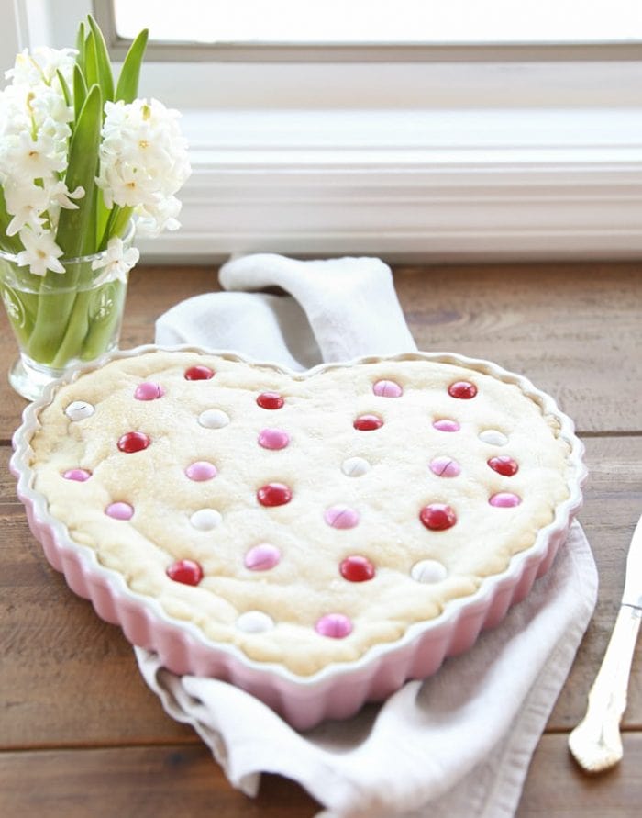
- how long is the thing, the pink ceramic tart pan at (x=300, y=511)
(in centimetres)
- approx. 26.8 centimetres
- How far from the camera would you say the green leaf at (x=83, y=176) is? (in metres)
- approx. 0.852 metres
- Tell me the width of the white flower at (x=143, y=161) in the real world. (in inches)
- approx. 1.8 inches
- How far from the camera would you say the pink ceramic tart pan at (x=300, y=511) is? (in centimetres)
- approx. 80.4 centimetres
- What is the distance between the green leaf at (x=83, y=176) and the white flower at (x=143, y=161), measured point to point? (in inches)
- approx. 1.4 inches
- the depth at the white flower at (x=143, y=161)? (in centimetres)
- approx. 83.8 centimetres
